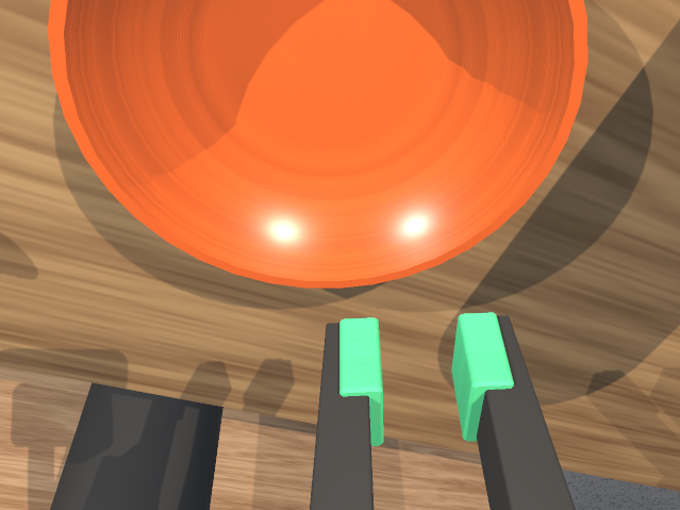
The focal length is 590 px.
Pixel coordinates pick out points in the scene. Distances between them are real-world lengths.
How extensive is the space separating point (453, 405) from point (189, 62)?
0.20 meters

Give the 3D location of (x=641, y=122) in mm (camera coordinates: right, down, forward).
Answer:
(91, -40, 173)

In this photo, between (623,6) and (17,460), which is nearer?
(623,6)

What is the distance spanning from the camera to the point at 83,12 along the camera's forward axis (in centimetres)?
12.6

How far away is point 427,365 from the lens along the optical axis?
0.25 meters

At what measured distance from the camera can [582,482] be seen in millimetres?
2212

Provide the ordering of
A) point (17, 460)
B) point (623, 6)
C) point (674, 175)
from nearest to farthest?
point (623, 6) < point (674, 175) < point (17, 460)

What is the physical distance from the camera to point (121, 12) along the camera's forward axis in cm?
13.4

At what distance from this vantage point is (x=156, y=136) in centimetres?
15.7

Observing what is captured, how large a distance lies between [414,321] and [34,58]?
6.01 inches

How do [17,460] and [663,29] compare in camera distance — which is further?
[17,460]

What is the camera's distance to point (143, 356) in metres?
0.24

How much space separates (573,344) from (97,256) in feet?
0.62

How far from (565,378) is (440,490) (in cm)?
48.5

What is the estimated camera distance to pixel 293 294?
221 millimetres

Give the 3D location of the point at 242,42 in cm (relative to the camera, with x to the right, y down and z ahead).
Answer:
(-2.4, -5.4, 15.1)

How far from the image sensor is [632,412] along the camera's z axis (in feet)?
0.94
